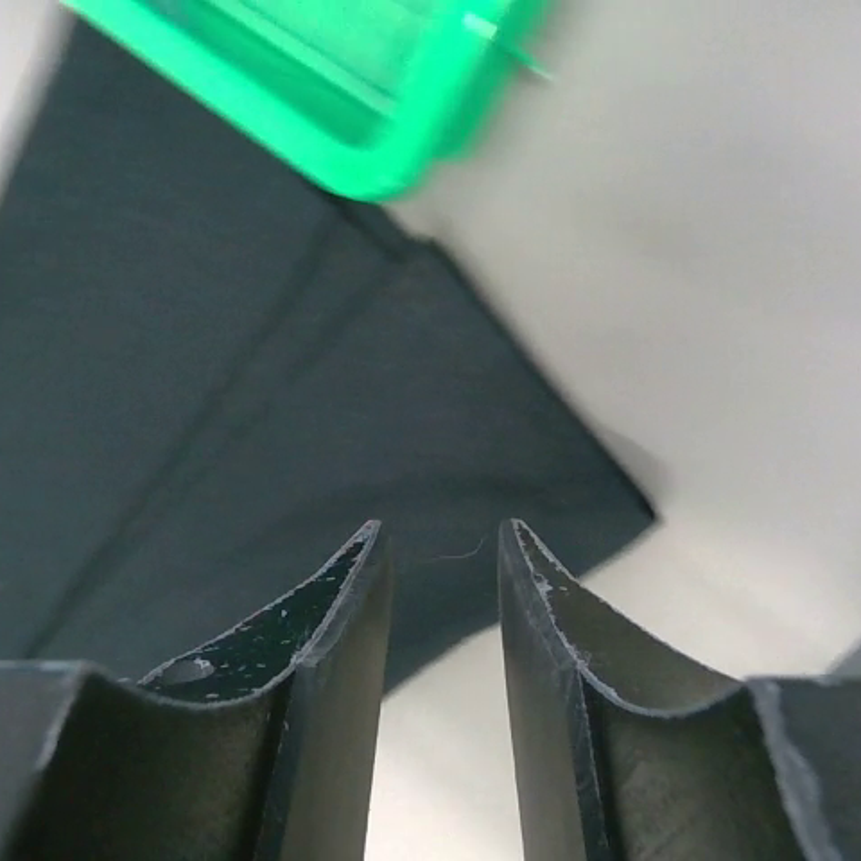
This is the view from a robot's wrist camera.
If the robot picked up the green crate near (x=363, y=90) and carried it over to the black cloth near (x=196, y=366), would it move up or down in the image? Down.
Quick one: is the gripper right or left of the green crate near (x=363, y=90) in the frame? Right.
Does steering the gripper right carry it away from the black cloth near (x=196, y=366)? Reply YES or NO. YES.
